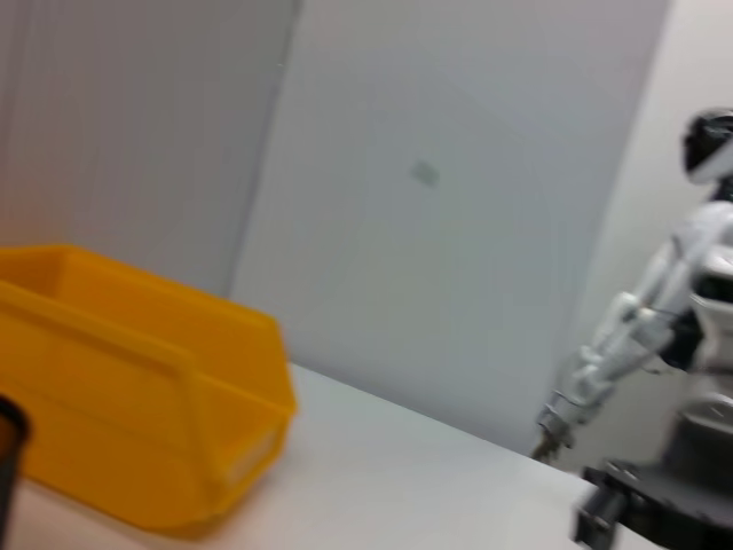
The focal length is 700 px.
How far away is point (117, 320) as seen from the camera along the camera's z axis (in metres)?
0.545

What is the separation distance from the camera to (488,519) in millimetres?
585

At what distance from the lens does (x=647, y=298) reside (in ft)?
6.346

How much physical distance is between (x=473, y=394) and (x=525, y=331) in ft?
0.314

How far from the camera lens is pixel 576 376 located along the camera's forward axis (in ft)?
6.125

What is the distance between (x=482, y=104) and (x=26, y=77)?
1.581 ft

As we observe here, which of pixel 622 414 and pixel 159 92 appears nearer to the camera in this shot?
pixel 159 92

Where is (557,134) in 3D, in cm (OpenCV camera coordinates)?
(21.7, -15.8, 76.9)

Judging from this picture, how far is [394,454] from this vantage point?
2.158ft

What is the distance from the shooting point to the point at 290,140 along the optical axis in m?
0.841

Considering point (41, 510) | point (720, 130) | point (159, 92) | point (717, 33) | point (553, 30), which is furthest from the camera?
point (717, 33)

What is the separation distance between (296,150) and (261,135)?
4.4 centimetres

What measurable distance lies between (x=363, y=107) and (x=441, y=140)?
0.328 feet

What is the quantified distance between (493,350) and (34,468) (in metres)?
0.515

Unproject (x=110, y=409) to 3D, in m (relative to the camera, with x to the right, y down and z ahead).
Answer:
(-0.146, 0.077, 0.413)

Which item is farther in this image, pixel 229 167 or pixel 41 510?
pixel 229 167

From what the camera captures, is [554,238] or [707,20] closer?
[554,238]

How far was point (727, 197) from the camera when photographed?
1873 millimetres

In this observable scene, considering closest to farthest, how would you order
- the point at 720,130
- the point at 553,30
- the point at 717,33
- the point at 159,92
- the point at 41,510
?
1. the point at 41,510
2. the point at 159,92
3. the point at 553,30
4. the point at 720,130
5. the point at 717,33

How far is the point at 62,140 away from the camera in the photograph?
0.519 meters

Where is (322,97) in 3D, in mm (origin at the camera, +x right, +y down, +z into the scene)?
(-43, -213, 827)

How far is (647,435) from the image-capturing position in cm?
233.3

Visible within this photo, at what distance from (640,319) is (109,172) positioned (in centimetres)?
150.4
